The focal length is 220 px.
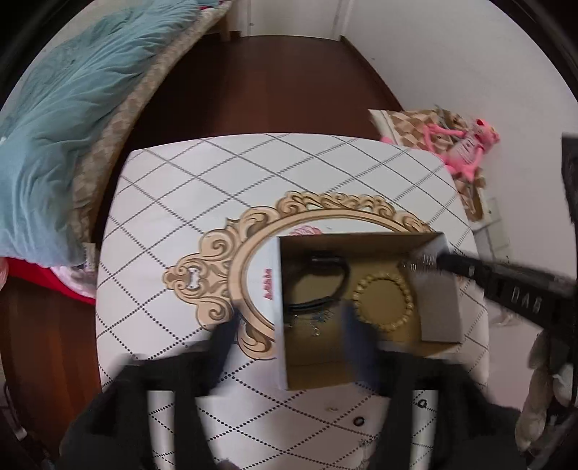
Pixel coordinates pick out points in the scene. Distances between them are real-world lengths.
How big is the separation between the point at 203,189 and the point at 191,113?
95.7cm

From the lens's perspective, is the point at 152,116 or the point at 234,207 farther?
the point at 152,116

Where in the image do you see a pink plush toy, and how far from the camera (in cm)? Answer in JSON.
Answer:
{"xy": [466, 152], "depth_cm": 52.3}

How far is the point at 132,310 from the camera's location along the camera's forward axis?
0.205 metres

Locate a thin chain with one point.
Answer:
[316,330]

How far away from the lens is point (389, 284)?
24.1cm

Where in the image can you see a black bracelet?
(318, 282)

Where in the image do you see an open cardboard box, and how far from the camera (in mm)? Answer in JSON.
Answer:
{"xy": [278, 311], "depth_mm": 155}

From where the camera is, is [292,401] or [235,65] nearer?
[292,401]

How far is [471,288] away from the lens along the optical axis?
9.94 inches

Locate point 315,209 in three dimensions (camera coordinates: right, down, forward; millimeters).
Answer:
(30, -44, 266)

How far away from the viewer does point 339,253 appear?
8.79 inches

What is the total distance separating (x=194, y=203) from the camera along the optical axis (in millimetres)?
255

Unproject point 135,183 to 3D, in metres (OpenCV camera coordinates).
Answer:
(-0.227, -0.091, 0.257)

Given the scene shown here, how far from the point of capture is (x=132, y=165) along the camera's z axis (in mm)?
267

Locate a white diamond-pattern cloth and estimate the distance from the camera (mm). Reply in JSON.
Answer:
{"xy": [217, 174], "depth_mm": 272}

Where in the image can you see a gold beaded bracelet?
(385, 300)

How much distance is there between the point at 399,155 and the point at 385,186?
83 mm

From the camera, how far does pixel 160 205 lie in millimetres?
250

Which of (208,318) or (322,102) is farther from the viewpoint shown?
(322,102)

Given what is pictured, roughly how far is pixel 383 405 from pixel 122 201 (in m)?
0.436

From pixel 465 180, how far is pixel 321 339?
806 millimetres

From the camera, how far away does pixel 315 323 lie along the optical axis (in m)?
0.221
